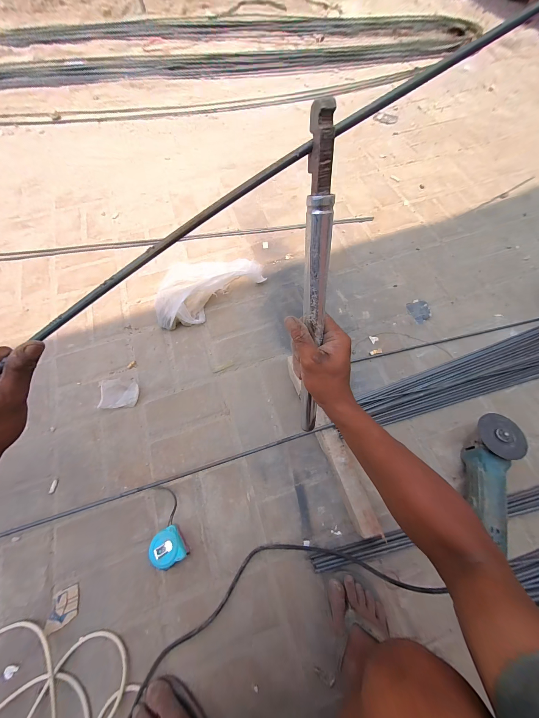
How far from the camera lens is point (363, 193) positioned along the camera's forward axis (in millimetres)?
987

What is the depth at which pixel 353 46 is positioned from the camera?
1.571 m

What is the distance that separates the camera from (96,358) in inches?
27.81

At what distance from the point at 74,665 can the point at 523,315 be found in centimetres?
137.7

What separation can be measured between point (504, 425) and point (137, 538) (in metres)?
0.839

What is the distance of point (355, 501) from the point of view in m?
0.503

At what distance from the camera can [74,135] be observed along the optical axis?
1151 millimetres

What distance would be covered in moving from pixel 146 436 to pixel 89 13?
8.319 feet

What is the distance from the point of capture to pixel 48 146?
3.639 ft

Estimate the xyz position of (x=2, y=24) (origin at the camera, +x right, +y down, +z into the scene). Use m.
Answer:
(-1.455, -1.822, 1.344)

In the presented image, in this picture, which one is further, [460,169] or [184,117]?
[184,117]

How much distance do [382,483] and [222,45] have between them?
7.990ft

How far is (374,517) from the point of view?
1.600ft

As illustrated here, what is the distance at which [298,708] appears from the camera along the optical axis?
429mm

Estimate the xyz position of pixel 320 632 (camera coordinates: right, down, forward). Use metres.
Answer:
(0.097, 0.518, 0.466)

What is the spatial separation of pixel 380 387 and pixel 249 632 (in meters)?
0.592

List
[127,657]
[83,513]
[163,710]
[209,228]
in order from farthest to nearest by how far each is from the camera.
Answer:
[209,228], [83,513], [127,657], [163,710]

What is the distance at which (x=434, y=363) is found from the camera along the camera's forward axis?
0.679 meters

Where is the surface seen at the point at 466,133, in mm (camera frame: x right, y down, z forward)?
(924, -1062, 1160)

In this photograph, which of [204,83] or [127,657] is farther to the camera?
[204,83]

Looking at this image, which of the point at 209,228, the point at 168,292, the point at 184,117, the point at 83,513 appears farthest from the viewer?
the point at 184,117

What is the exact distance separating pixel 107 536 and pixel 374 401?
0.698m

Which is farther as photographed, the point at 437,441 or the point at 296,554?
the point at 437,441
